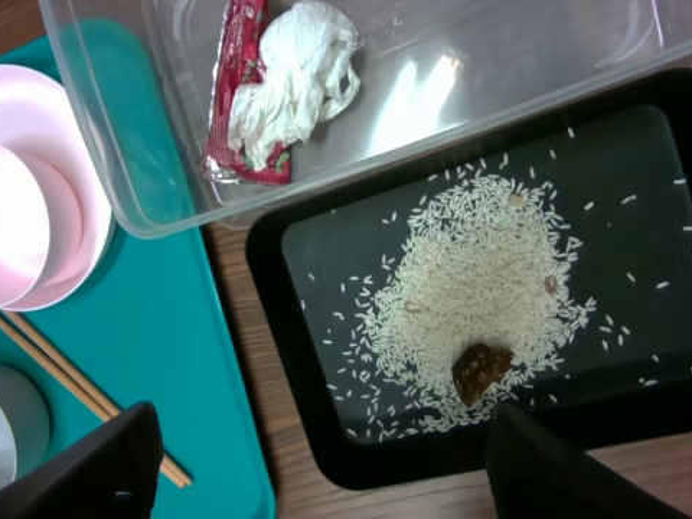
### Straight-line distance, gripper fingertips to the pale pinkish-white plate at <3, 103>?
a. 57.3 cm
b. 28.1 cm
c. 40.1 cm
c

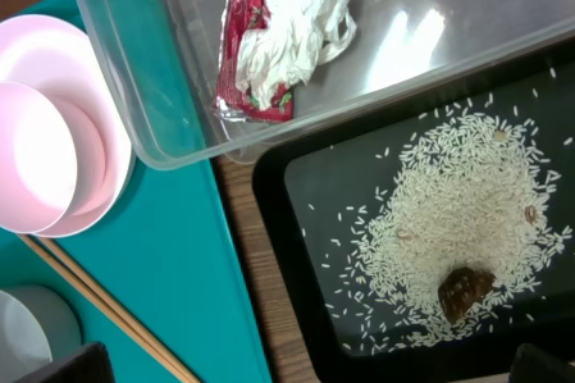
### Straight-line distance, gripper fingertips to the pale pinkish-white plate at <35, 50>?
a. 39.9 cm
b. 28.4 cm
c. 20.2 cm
a

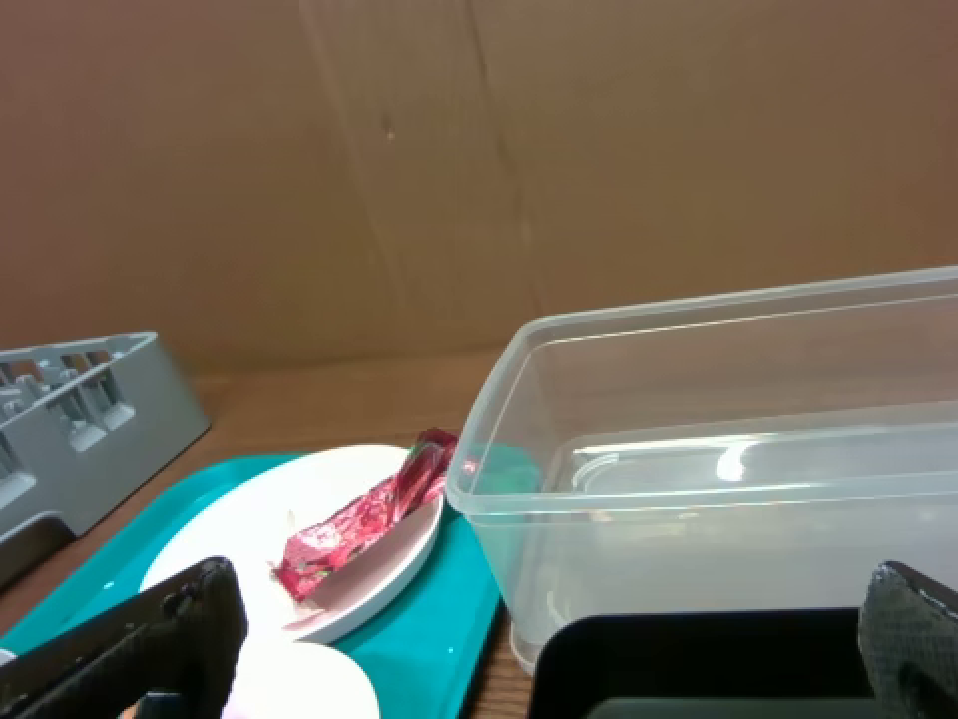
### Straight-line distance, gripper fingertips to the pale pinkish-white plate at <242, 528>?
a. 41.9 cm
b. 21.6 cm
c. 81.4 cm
a

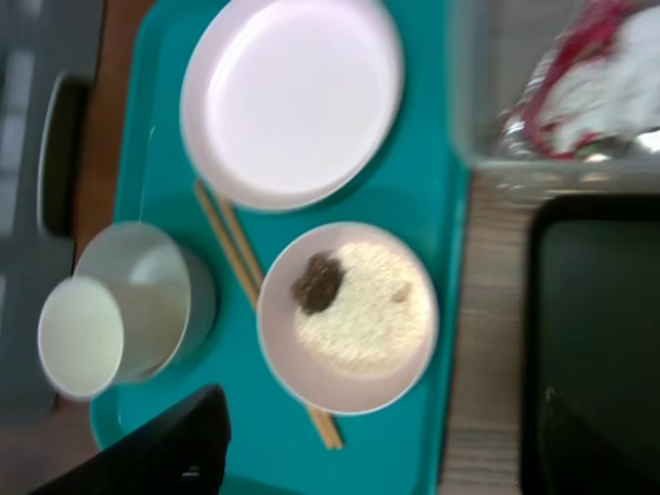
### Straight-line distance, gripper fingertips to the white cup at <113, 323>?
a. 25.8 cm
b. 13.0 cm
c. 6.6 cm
a

